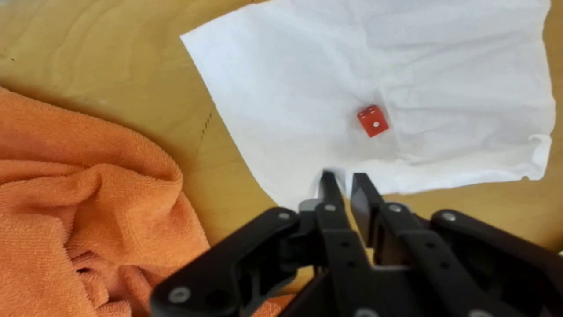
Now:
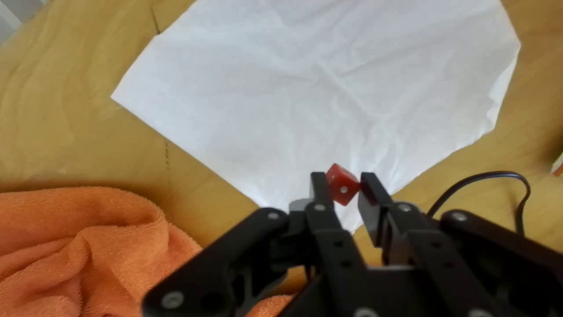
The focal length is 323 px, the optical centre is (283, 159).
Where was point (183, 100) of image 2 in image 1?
[244, 81]
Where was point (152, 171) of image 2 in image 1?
[186, 134]
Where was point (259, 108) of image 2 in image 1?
[308, 115]
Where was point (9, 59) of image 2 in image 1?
out of view
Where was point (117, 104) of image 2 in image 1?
[185, 61]
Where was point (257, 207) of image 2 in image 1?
[266, 204]
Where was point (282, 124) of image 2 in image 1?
[322, 137]
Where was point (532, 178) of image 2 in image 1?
hidden
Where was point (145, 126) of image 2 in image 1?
[199, 91]
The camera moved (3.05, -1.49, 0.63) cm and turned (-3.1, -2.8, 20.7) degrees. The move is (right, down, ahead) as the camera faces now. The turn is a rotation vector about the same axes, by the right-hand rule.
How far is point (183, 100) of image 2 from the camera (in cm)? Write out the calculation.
Match in image 1: (244, 81)
Lens distortion: small
Corrected for the turn = (244, 81) rotated by (3.1, 2.8, -20.7) degrees = (231, 79)
Parallax in x = 231 − 183 = 48 px
Pixels from centre = 231 − 283 = -52 px
Depth = (focal length × move right − pixels from centre × move ahead) ÷ parallax = (323 × 3.05 − (-52) × 0.63) ÷ 48 = (985.15 − (-32.76)) ÷ 48 = 1017.91 ÷ 48 = 21.2 cm
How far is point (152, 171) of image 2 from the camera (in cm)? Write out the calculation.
Match in image 1: (186, 134)
Lens distortion: small
Corrected for the turn = (186, 134) rotated by (3.1, 2.8, -20.7) degrees = (197, 150)
Parallax in x = 197 − 152 = 45 px
Pixels from centre = 197 − 283 = -86 px
Depth = (focal length × move right − pixels from centre × move ahead) ÷ parallax = (323 × 3.05 − (-86) × 0.63) ÷ 45 = (985.15 − (-54.18)) ÷ 45 = 1039.33 ÷ 45 = 23.1 cm
